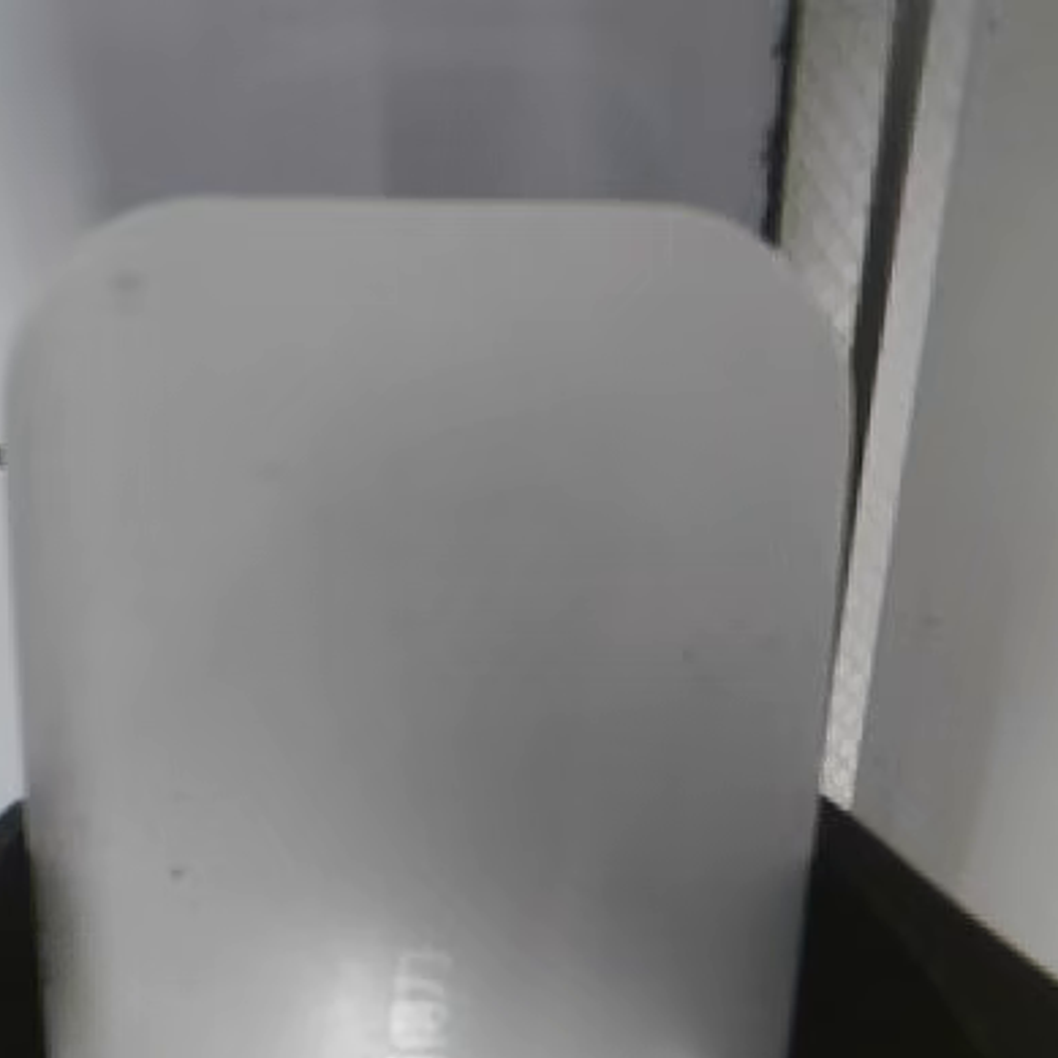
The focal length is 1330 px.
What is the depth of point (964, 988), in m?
0.085
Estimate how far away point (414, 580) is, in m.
0.097
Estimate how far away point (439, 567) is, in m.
0.097
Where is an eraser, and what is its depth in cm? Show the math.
Position in the image: (422, 684)
Edges: (28, 752), (817, 752)
Apparent size = 817 − 28 = 789 px
True size ≈ 6.0 cm
Depth = focal length × true size / apparent size = 1330 × 6.0 / 789 = 10.1 cm
